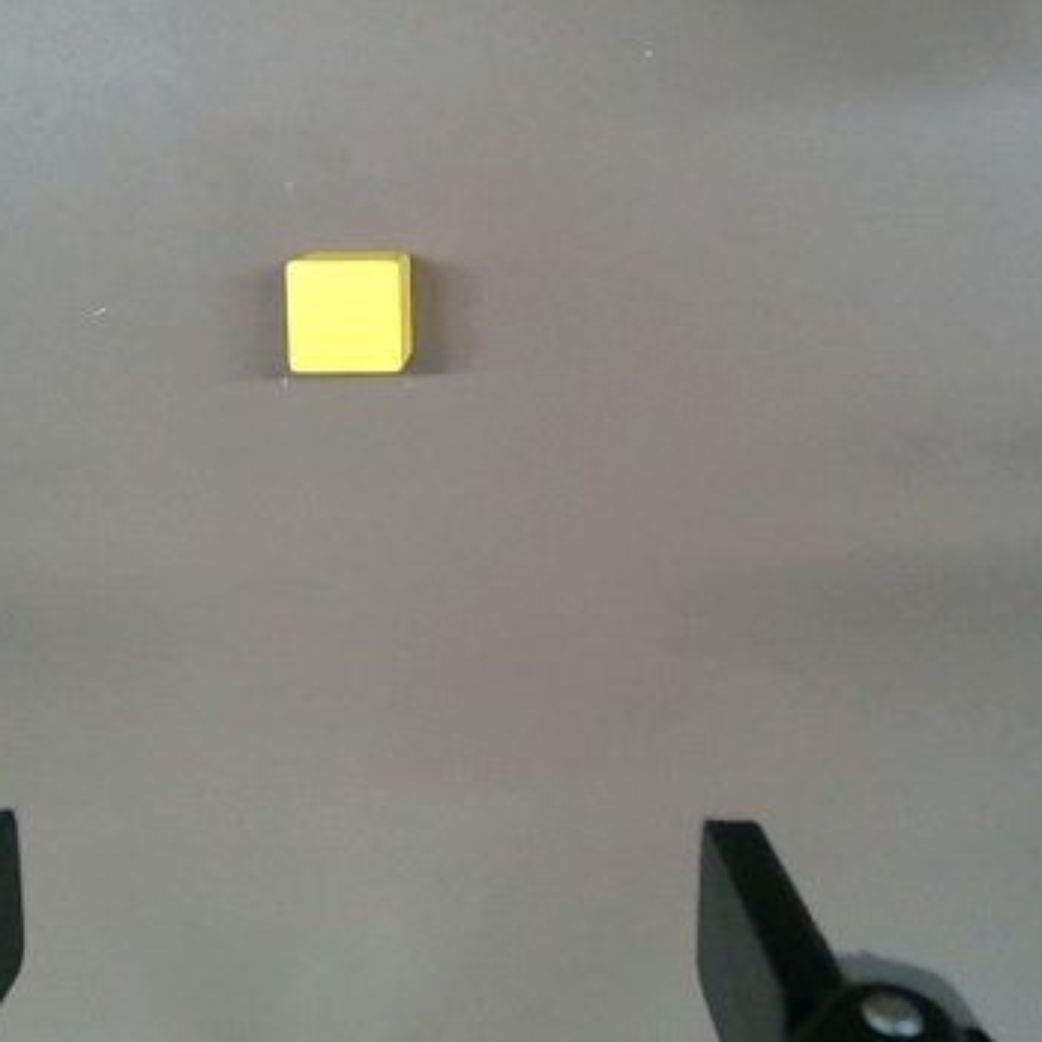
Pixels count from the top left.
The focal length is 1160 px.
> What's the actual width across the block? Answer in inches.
2.2 inches
